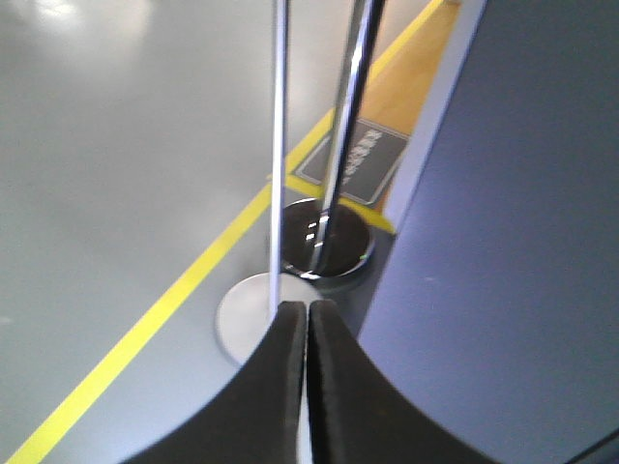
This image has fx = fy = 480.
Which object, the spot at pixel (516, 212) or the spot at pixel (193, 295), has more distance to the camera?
The spot at pixel (193, 295)
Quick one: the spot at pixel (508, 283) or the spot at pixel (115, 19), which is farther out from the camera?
The spot at pixel (115, 19)
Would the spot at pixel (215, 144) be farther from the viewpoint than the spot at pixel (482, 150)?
Yes
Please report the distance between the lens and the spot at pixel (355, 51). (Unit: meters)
0.851 meters
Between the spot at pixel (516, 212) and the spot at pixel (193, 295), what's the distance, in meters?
0.875 meters
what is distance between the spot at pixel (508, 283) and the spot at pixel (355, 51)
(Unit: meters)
0.491 meters
